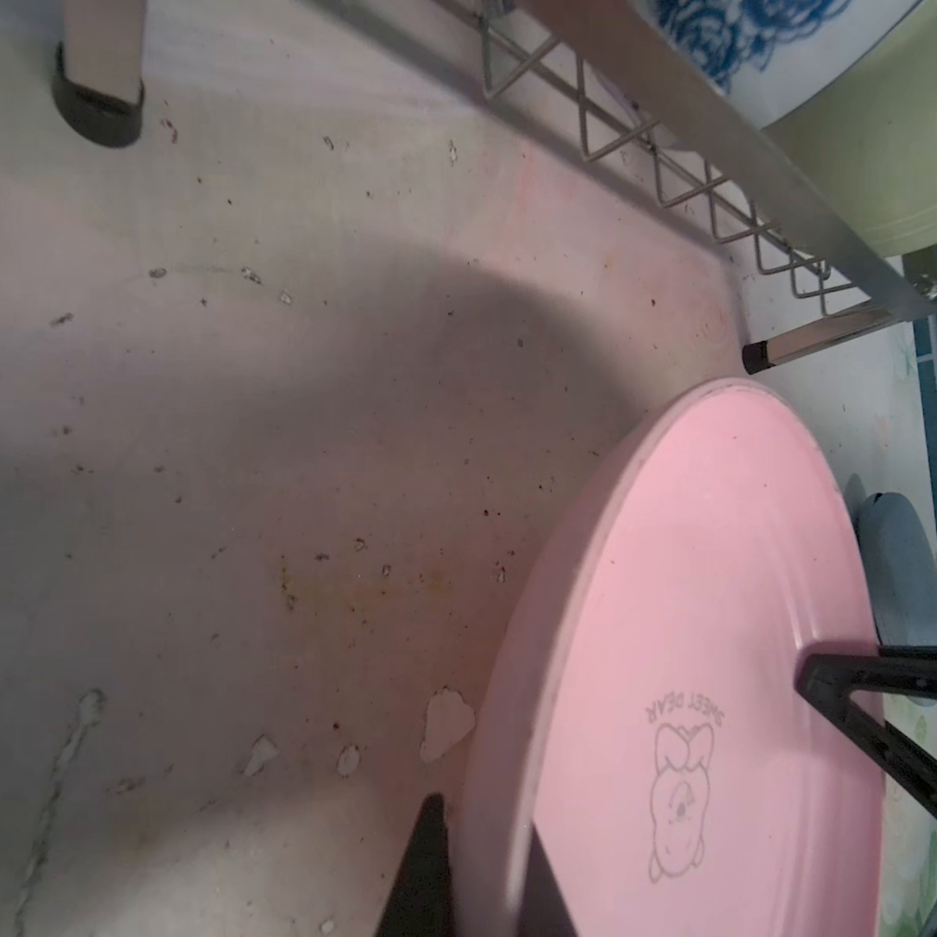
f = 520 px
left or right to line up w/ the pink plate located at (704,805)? Pretty sure it's right.
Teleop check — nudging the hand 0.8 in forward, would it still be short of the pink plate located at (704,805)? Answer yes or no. Yes.
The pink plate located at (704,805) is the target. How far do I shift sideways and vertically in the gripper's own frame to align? Move the gripper 2.8 in to the right and 2.2 in down.
